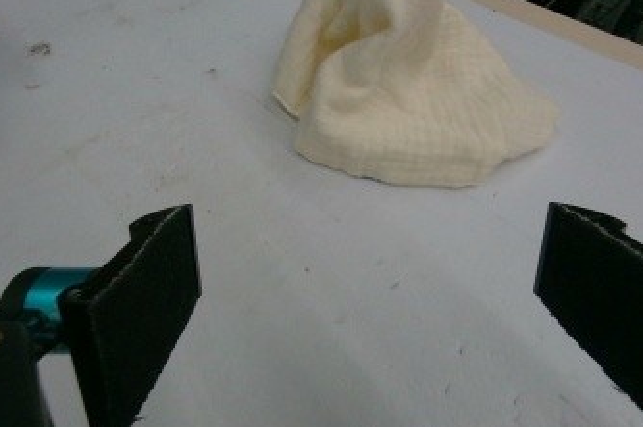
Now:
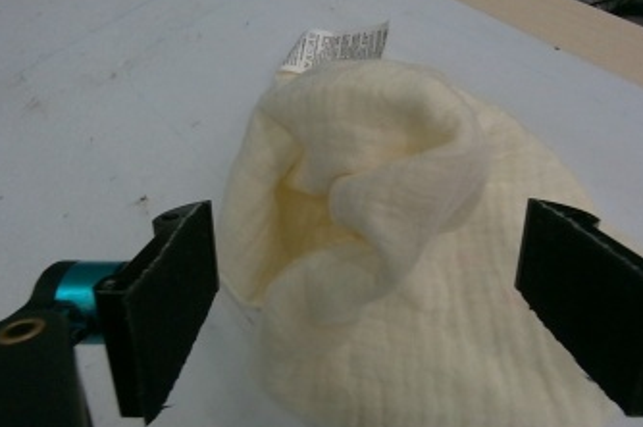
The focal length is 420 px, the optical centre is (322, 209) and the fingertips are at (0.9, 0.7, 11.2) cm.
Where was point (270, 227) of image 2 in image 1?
[313, 58]
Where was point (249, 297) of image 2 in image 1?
[294, 106]
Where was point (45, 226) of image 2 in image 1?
[140, 82]
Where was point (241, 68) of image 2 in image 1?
[278, 8]
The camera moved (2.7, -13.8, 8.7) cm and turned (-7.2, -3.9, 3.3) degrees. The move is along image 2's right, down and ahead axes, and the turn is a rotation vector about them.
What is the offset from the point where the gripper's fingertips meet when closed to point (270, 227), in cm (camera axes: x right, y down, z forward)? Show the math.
In image 1: (313, 58)
Lens distortion: small
Without the rotation = (313, 58) rotated by (7.2, 3.9, -3.3) degrees = (331, -5)
Shift in y = -5 − 227 = -232 px
Pixels from centre = -5 − 209 = -214 px
Depth = (focal length × move down − pixels from centre × move ahead) / shift = (420 × (-13.8) − (-214) × 8.7) / (-232) = (-5796 − (-1861.8)) / (-232) = -3934.2 / (-232) = 17.0 cm
Right of the camera = (x − centre x) × depth / focal length = (270 − 322) × 17.0 / 420 = -2.1 cm
Down from the camera = (y − centre y) × depth / focal length = (227 − 209) × 17.0 / 420 = 0.7 cm
From the fingertips = (right, down, depth) − fingertips = (-2.1, 0.7, 17.0) − (0.9, 0.7, 11.2) = (-3.0, 0.0, 5.8) cm
Between the fingers? no
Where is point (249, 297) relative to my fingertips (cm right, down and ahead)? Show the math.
In image 1: (294, 106)
Lens distortion: small
Without the rotation = (294, 106) rotated by (7.2, 3.9, -3.3) degrees = (314, 49)
Shift in y = 49 − 297 = -248 px
Pixels from centre = 49 − 209 = -160 px
Depth = (focal length × move down − pixels from centre × move ahead) / shift = (420 × (-13.8) − (-160) × 8.7) / (-248) = (-5796 − (-1392)) / (-248) = -4404 / (-248) = 17.8 cm
Right of the camera = (x − centre x) × depth / focal length = (249 − 322) × 17.8 / 420 = -3.1 cm
Down from the camera = (y − centre y) × depth / focal length = (297 − 209) × 17.8 / 420 = 3.7 cm
From the fingertips = (right, down, depth) − fingertips = (-3.1, 3.7, 17.8) − (0.9, 0.7, 11.2) = (-4.0, 3.0, 6.6) cm
Between the fingers? no
